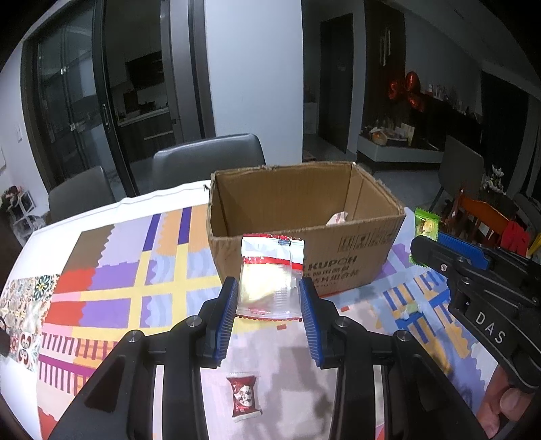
(1) What's the camera depth reading for the red wrapped candy @ (244, 396)?
a. 18 centimetres
b. 38 centimetres
c. 77 centimetres
d. 9 centimetres
Solution: a
(2) How far is the wrapped snack @ (338, 216) from where the picture was taken?
a. 18 centimetres
b. 77 centimetres
c. 9 centimetres
d. 37 centimetres
Solution: d
(3) From this vantage point, how far off is the patterned tablecloth @ (118, 287)?
a. 32 centimetres
b. 19 centimetres
Solution: a
(4) how far is the patterned tablecloth @ (118, 287) from the red wrapped candy @ (244, 396) in real life
a. 31 centimetres
b. 19 centimetres
c. 49 centimetres
d. 12 centimetres
Solution: a
